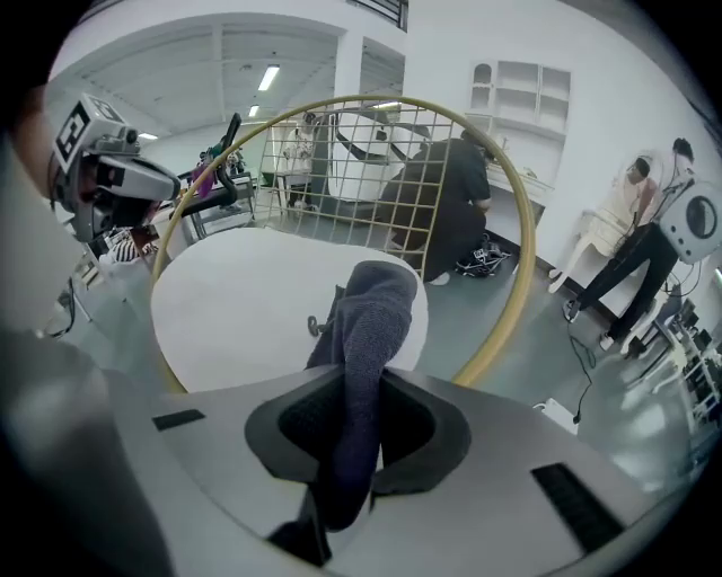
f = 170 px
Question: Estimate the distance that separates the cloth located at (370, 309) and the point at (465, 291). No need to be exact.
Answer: 105 cm

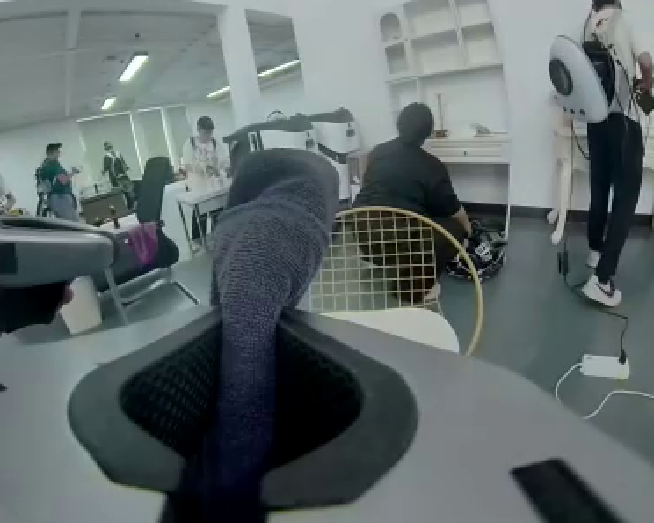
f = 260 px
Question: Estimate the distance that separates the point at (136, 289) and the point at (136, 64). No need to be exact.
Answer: 306 cm

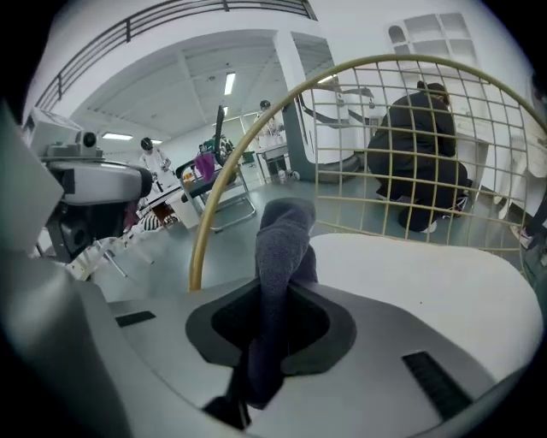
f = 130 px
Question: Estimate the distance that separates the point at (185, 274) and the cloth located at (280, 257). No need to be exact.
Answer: 108 cm

